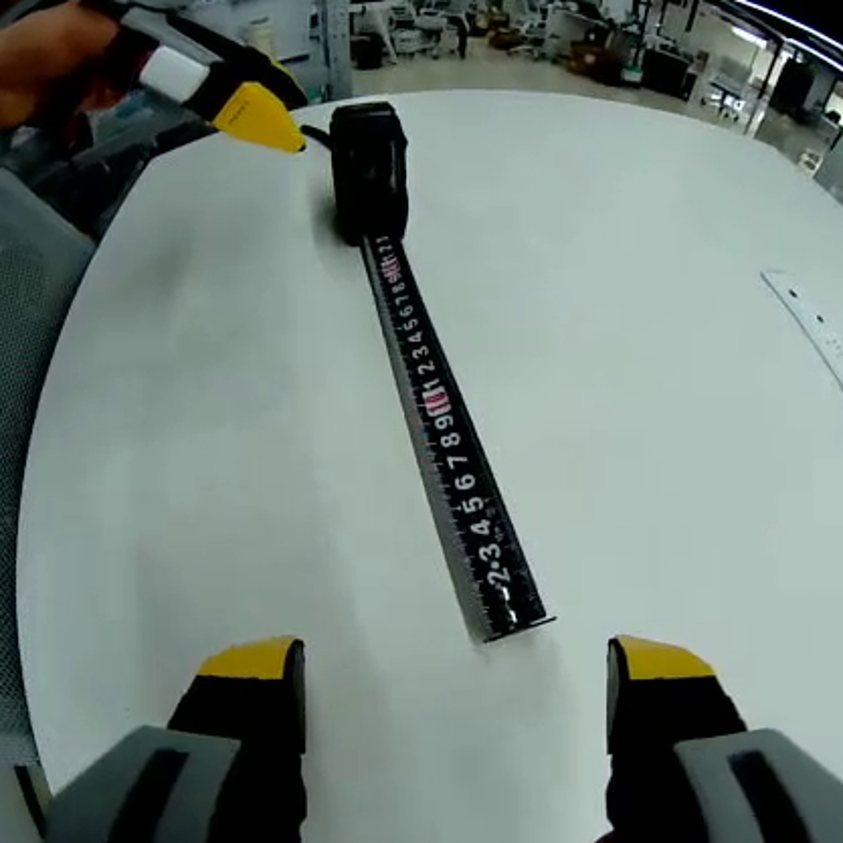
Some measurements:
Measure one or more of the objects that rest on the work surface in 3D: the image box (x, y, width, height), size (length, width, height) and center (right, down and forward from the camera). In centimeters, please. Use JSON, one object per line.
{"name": "black tape measure", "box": [330, 103, 220, 538], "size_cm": [27.9, 4.2, 7.8], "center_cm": [-0.5, -5.5, 18.1]}

